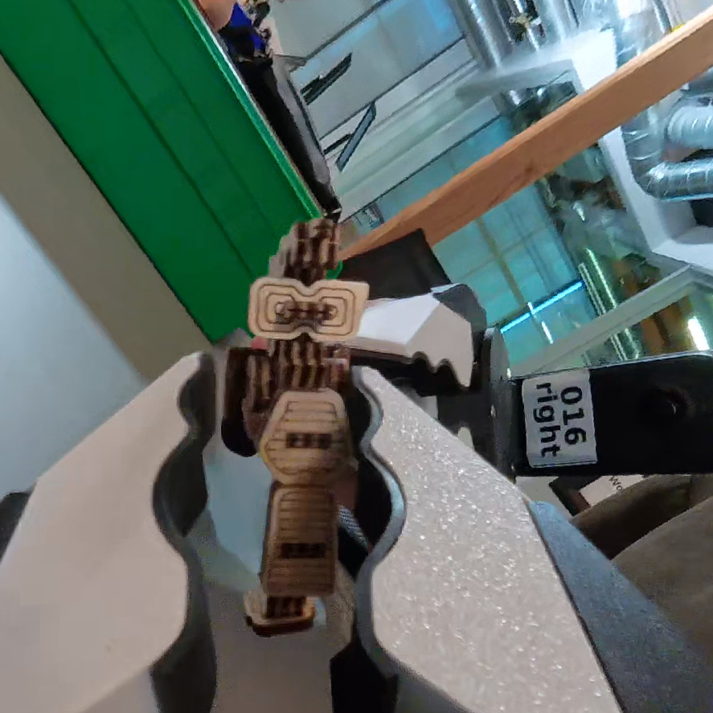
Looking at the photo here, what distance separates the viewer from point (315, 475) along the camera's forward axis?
0.131 m

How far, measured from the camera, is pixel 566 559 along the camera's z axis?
0.084 meters

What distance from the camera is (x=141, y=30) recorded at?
1.215 feet

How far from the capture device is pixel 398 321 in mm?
182

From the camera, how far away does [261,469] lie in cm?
37.9

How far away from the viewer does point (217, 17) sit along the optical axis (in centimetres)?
164.2

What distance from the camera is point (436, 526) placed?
0.088 meters
